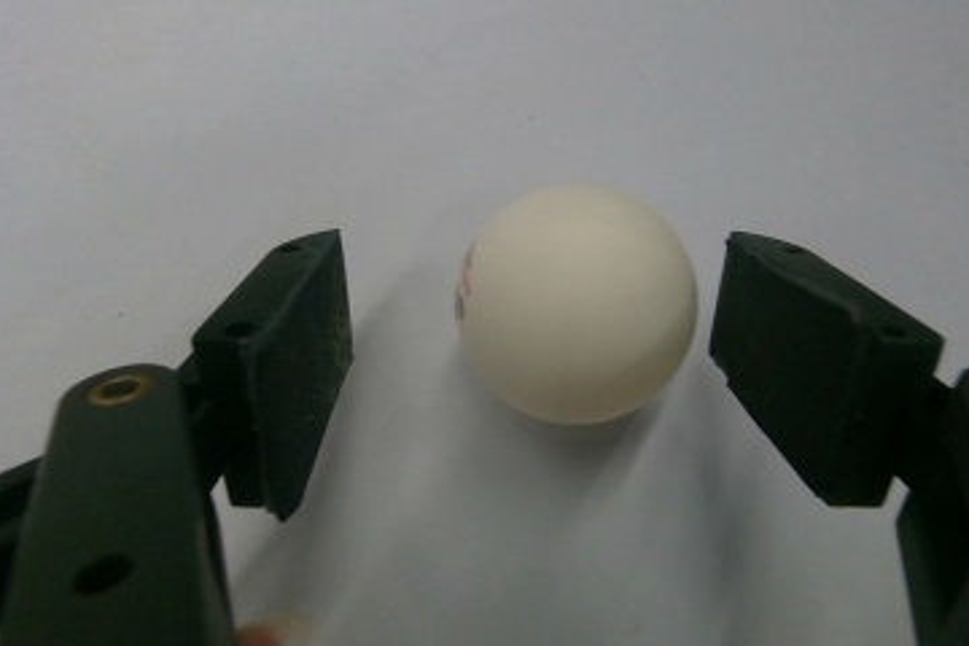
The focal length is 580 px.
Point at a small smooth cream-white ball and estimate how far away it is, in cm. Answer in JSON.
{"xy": [577, 289], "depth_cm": 7.9}
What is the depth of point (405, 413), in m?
0.107
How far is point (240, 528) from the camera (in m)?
0.094
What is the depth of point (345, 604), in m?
0.091
